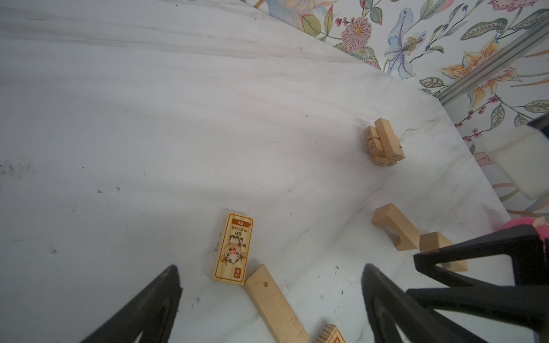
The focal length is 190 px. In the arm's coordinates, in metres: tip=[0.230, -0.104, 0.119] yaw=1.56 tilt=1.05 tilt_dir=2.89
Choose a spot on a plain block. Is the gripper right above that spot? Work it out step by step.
Plain block: pixel (273, 303)
Where the gripper would land: (226, 283)
Offset right in the picture ≈ 0.046 m
Offset up in the picture ≈ -0.016 m
Picture right, in the arm's axes = (cos(yaw), sin(yaw)) = (cos(1.56), sin(1.56)) = (0.011, 1.000)
Picture up, in the arm's axes = (-sin(yaw), cos(yaw)) = (-1.000, 0.011)
Move = offset right * picture right + offset up * picture up = 0.046 * (0.011, 1.000) + (-0.016) * (-1.000, 0.011) = (0.017, 0.046) m
New position = tip + move = (0.230, -0.104) + (0.017, 0.046) = (0.247, -0.058) m
Length of the move = sqrt(0.017^2 + 0.046^2) = 0.049 m
Lined up (within 0.02 m)? 0.049 >= 0.02, so no
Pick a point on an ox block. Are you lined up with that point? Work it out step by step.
Ox block: pixel (233, 247)
Where the gripper would land: (226, 283)
Offset right in the picture ≈ 0.004 m
Offset up in the picture ≈ 0.028 m
Picture right, in the arm's axes = (cos(yaw), sin(yaw)) = (cos(1.56), sin(1.56)) = (0.011, 1.000)
Picture up, in the arm's axes = (-sin(yaw), cos(yaw)) = (-1.000, 0.011)
Move = offset right * picture right + offset up * picture up = 0.004 * (0.011, 1.000) + 0.028 * (-1.000, 0.011) = (-0.028, 0.004) m
New position = tip + move = (0.230, -0.104) + (-0.028, 0.004) = (0.202, -0.100) m
Length of the move = sqrt((-0.028)^2 + 0.004^2) = 0.028 m
Lined up (within 0.02 m)? 0.028 >= 0.02, so no
